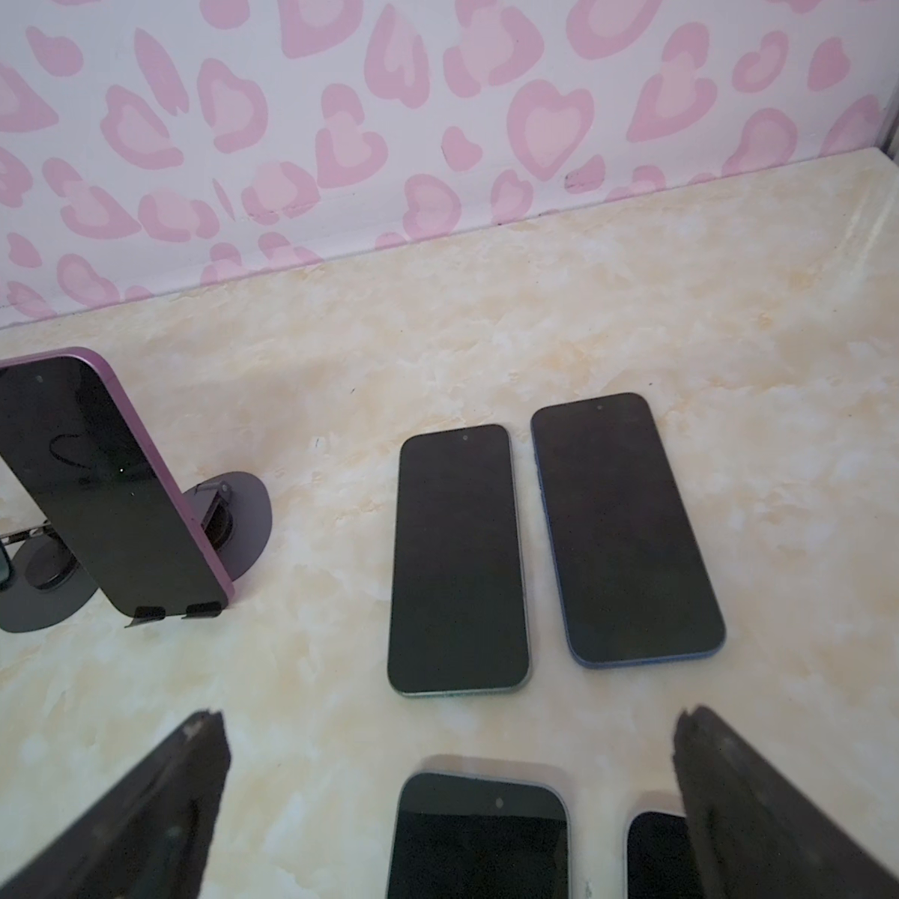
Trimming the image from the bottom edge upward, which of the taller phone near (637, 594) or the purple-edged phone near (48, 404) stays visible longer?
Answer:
The purple-edged phone.
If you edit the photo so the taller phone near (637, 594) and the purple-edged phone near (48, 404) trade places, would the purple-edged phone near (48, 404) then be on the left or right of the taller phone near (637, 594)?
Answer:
Right.
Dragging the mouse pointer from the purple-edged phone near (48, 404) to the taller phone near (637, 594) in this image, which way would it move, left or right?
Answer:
Right.
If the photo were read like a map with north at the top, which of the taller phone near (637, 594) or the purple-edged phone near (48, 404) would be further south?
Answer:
The taller phone.
